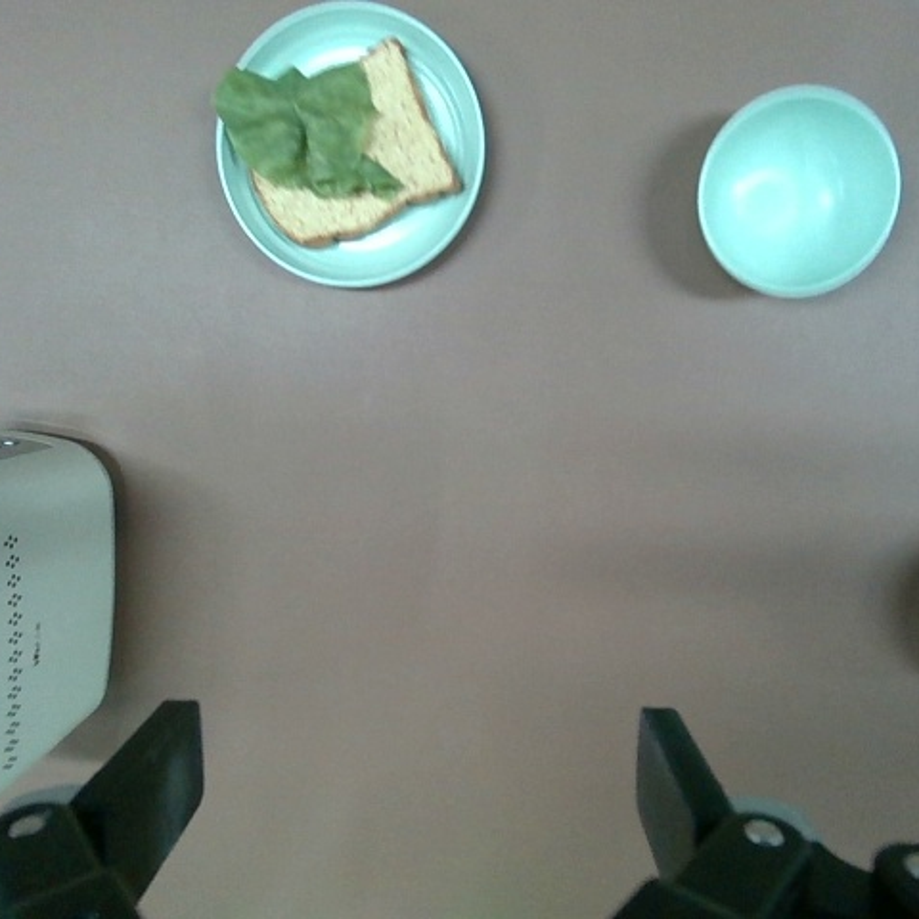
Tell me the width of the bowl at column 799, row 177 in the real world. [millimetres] about 135 mm
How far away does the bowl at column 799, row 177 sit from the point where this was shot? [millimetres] about 541 mm
